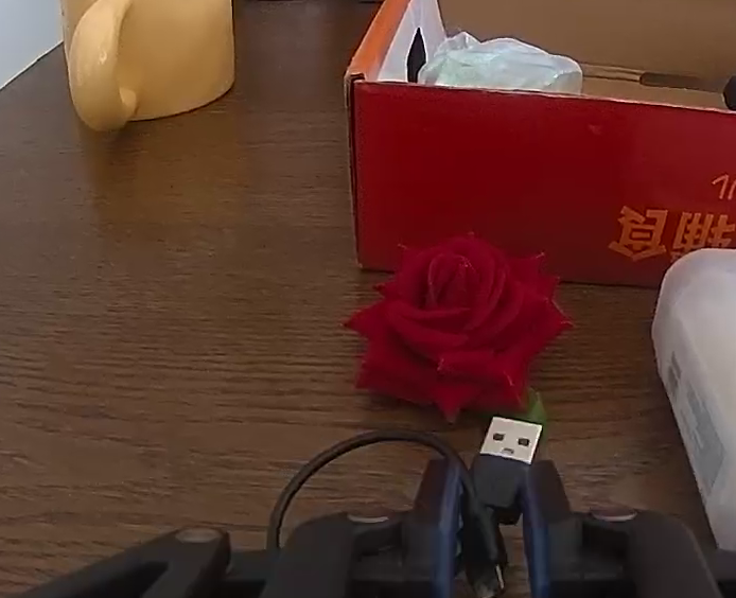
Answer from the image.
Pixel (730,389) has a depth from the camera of 17.3 cm.
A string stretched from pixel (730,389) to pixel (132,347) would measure 18.0 cm.
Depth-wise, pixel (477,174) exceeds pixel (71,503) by 4.9 cm.
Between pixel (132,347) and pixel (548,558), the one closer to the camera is pixel (548,558).
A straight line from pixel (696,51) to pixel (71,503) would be 40.4 cm long.
